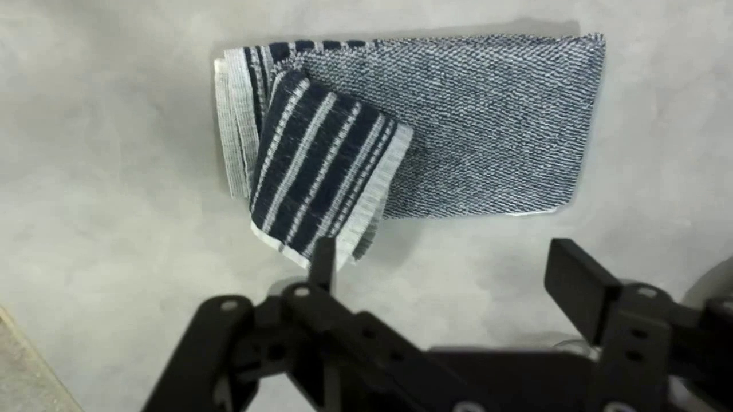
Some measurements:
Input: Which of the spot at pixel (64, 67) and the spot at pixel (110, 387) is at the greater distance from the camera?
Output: The spot at pixel (110, 387).
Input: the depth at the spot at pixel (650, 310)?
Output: 10.9 cm.
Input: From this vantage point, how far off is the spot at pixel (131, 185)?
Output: 35.7 cm.
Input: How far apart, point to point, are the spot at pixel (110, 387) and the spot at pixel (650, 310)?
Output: 52.3 cm.
